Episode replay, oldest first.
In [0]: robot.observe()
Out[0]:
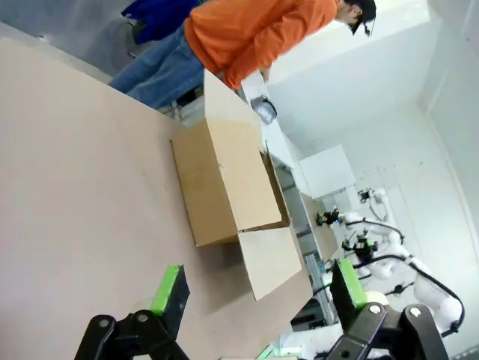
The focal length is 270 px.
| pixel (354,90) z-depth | 2.34 m. |
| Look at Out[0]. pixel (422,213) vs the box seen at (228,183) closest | The box seen at (228,183). |
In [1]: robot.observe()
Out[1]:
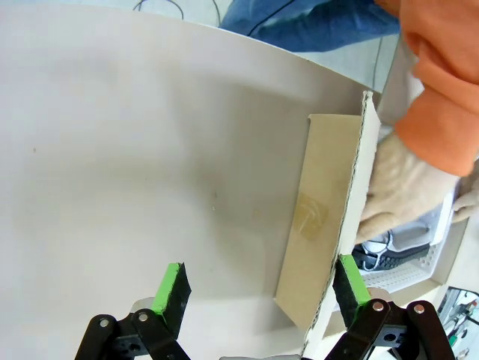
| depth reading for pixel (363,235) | 0.24 m. |
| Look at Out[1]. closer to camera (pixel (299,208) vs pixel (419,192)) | Pixel (419,192). |
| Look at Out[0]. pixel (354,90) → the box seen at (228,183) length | 2.33 m. |
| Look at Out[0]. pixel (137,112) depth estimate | 0.52 m. |
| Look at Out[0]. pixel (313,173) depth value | 2.41 m. |
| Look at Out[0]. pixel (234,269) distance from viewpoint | 0.62 m. |
